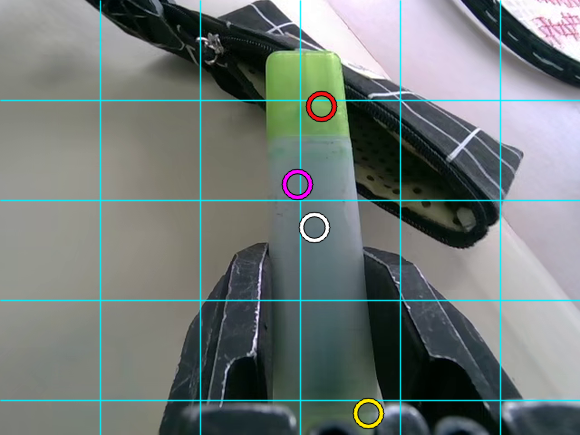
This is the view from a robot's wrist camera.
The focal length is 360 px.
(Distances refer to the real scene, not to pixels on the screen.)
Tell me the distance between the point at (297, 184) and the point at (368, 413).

Approximately 0.056 m

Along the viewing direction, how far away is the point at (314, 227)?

Approximately 0.089 m

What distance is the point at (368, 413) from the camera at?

Approximately 0.078 m

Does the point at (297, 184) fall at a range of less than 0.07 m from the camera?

No

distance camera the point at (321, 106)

Approximately 0.098 m

